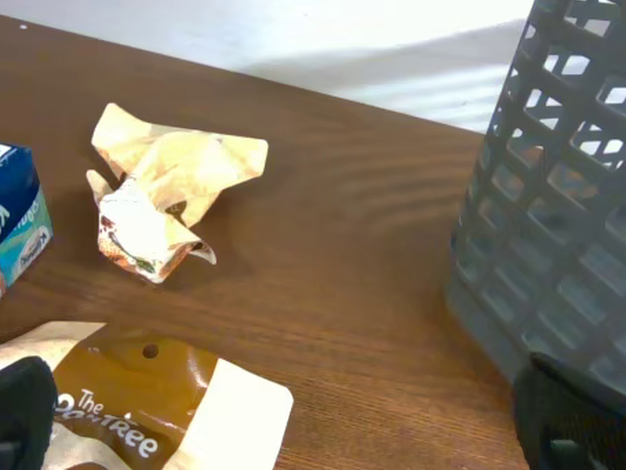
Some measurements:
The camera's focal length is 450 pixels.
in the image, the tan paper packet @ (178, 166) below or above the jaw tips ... above
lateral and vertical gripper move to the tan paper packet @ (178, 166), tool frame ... left 0.089 m; down 0.037 m
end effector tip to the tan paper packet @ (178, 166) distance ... 0.266 m
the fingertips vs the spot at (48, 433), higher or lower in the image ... higher
